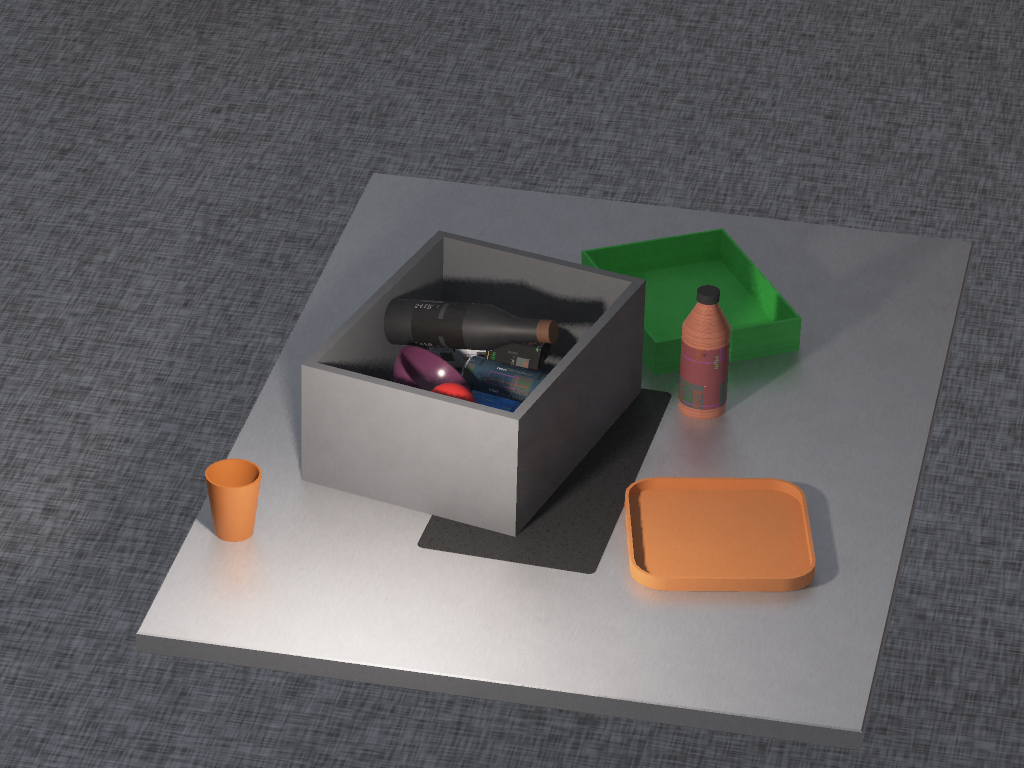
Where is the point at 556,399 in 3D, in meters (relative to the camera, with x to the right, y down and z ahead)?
(0.056, 0.019, 5.096)

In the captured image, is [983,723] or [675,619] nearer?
[675,619]

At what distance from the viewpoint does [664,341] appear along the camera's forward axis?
540.9 centimetres

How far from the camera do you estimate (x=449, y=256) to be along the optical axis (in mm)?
5404

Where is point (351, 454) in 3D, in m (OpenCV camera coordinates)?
(-0.203, 0.089, 5.126)

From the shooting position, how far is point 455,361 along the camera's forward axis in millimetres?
5387

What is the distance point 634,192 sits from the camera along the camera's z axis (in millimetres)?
7327

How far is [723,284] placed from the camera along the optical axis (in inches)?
222.24

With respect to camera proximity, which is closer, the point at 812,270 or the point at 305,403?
the point at 305,403

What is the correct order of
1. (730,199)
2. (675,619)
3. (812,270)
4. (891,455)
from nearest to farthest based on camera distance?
(675,619) < (891,455) < (812,270) < (730,199)

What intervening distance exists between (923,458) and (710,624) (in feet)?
1.621

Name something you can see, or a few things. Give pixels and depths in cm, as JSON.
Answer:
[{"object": "bottle", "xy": [704, 358], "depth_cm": 528.6}, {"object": "cup", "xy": [233, 497], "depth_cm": 500.8}]

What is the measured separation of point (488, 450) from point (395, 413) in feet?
0.426

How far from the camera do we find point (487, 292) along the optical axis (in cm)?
540.5

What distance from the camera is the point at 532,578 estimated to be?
499.5 centimetres

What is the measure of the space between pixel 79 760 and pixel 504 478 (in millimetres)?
1049

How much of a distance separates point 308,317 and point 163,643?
0.795 m

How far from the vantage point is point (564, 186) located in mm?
7341
